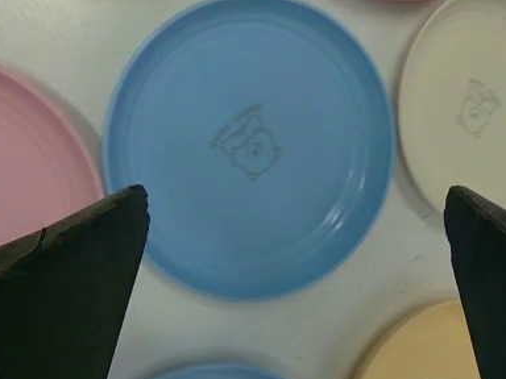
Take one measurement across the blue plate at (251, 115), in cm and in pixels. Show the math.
True span ≈ 19.6 cm
Edges: (174, 17), (329, 271)
Span in pixels = √((329 − 174)² + (271 − 17)²) = 298 px
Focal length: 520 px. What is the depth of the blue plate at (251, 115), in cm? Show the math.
Distance from the camera = focal length × true span / span in pixels = 520 × 19.6 / 298 = 34.2 cm
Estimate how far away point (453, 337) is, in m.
0.440
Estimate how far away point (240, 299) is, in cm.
33.0
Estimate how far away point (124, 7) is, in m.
0.314
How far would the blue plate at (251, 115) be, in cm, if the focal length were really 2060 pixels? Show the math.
Distance from the camera = focal length × true span / span in pixels = 2060 × 19.6 / 298 = 135.5 cm
